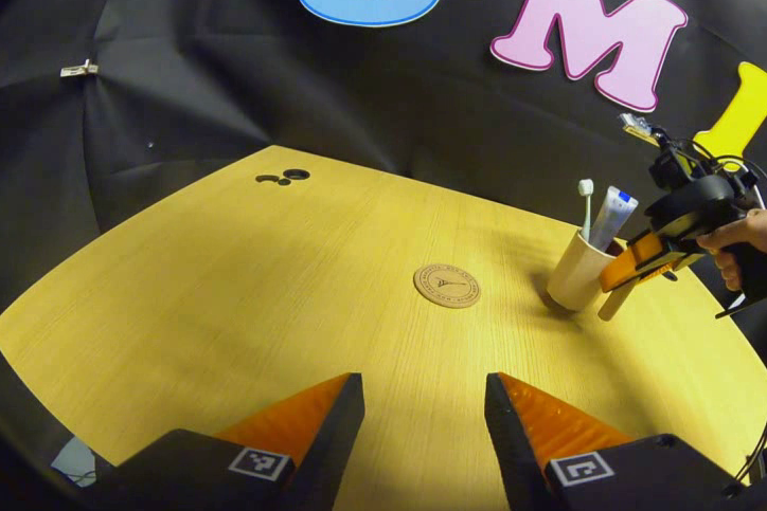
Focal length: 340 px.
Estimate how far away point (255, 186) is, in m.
0.54
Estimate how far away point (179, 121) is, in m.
0.55
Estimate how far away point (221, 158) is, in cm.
66.5
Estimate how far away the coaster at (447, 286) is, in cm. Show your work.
Actual span ~ 9.2 cm
Edges: (414, 274), (479, 296)
Span in the image = sqrt((479 - 414)**2 + (296 - 274)**2) = 69 px
Distance from the camera = focal length * actual span / span in the image = 340 * 9.2 / 69 = 45.3 cm
